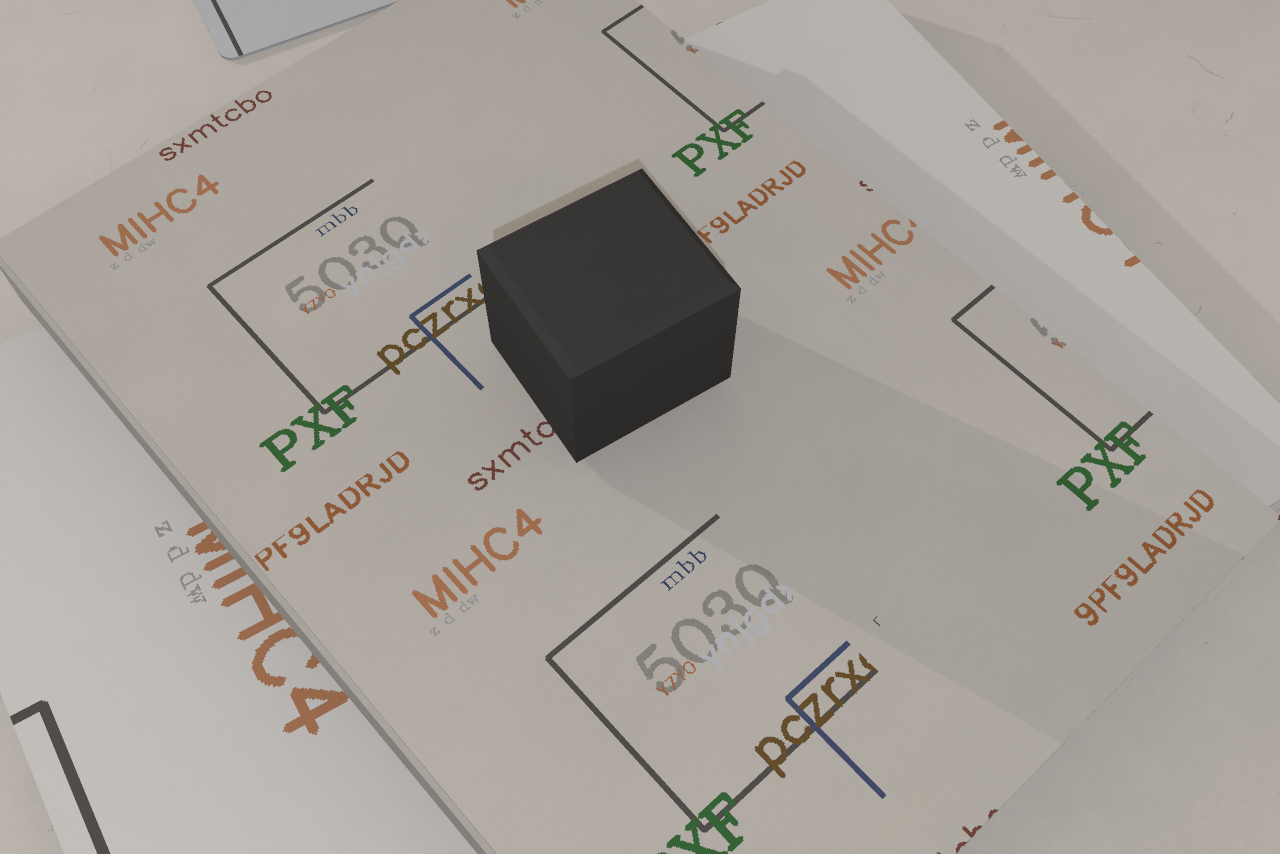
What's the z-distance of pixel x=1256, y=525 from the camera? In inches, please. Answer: 8.6 inches
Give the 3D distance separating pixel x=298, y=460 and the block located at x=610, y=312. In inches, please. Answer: 2.3 inches
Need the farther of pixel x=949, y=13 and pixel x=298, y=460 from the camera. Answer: pixel x=949, y=13
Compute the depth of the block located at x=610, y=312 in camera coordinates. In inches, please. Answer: 8.0 inches
